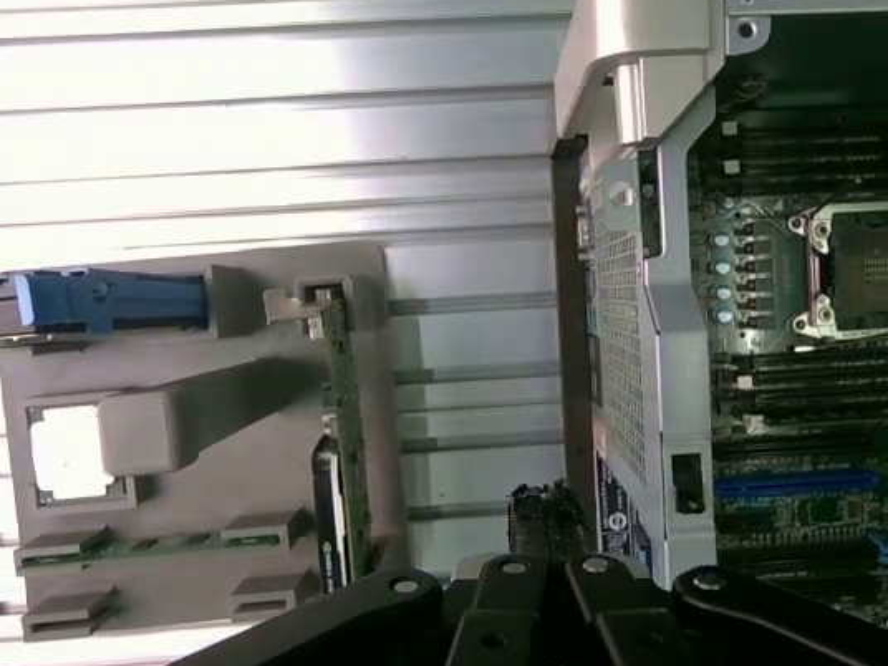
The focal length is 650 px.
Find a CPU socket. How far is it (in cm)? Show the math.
Location: (887, 270)
Endpoints: (878, 202), (883, 333)
Size in the image = sqrt((883 - 878)**2 + (333 - 202)**2) = 131 px
Actual size ~ 7.3 cm
Distance from the camera = focal length * actual size / size in the image = 650 * 7.3 / 131 = 36.2 cm
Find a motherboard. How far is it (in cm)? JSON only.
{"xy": [868, 241], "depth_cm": 35.8}
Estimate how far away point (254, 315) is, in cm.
36.5
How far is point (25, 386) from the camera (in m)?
0.361
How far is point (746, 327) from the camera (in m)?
0.359
